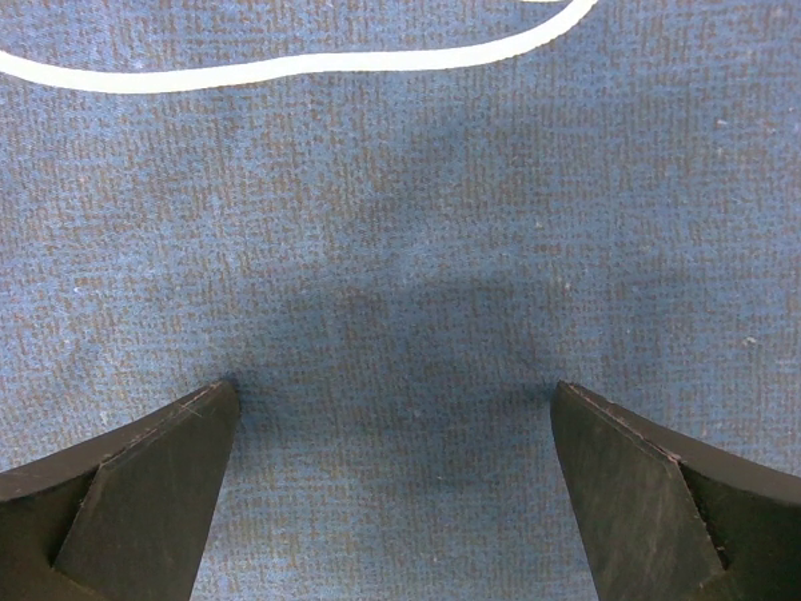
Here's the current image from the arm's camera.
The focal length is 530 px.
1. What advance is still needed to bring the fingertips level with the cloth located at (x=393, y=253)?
Still 2.6 centimetres.
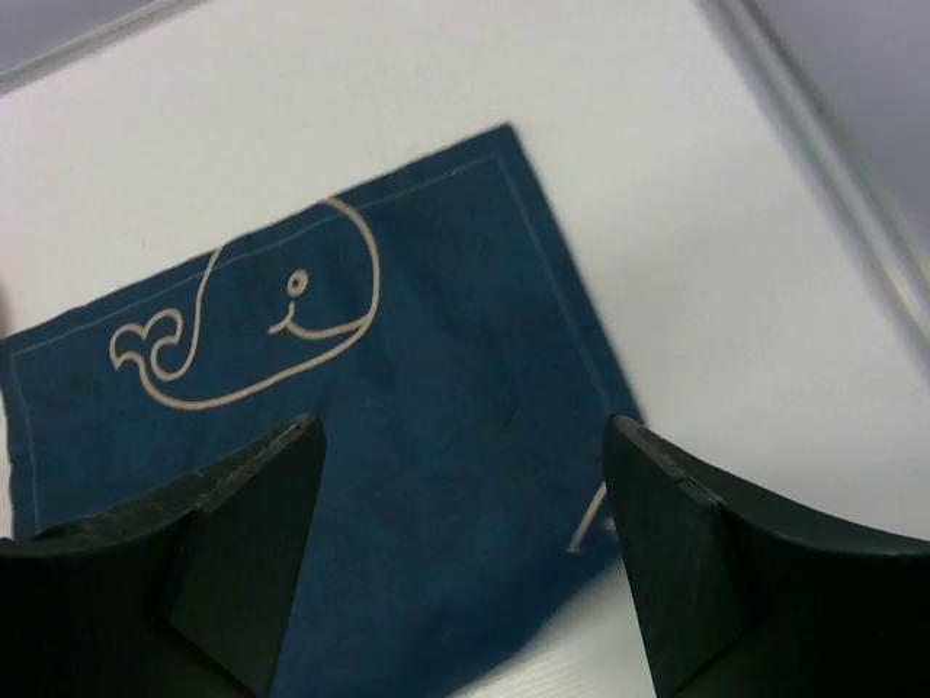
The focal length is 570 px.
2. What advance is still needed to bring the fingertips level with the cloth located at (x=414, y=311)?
Still 20.4 centimetres.
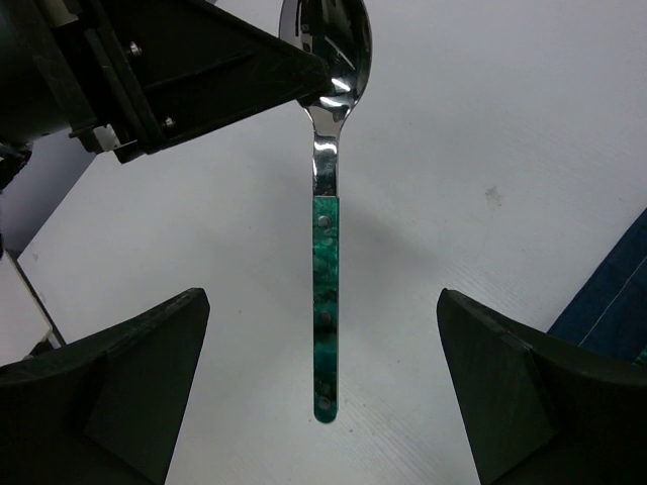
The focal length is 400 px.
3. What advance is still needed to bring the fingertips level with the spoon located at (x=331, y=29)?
Still 10.6 centimetres.
